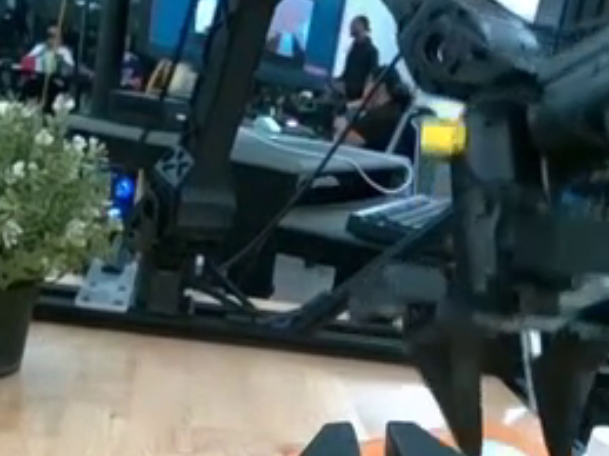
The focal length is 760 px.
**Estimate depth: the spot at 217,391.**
about 605 millimetres

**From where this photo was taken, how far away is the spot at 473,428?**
about 396 millimetres

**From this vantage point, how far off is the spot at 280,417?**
about 580 millimetres

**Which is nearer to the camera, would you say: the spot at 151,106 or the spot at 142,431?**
the spot at 142,431

